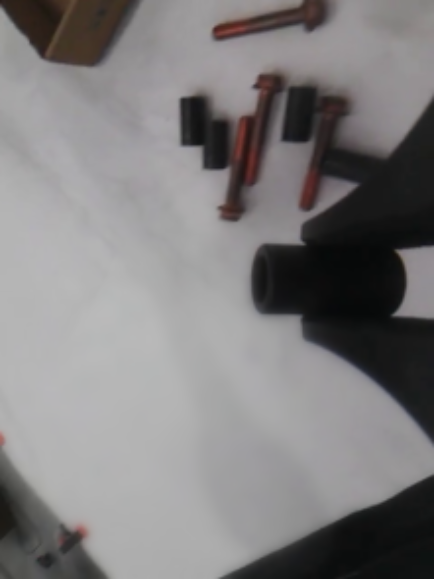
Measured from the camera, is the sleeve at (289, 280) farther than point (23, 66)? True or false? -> false
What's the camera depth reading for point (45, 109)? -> 0.388 m
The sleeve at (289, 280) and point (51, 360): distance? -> 0.435 m
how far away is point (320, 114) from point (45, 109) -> 0.236 m
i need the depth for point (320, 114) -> 0.288 m
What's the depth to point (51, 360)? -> 0.490 m
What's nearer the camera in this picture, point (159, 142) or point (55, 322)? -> point (159, 142)
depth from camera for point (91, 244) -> 0.411 m
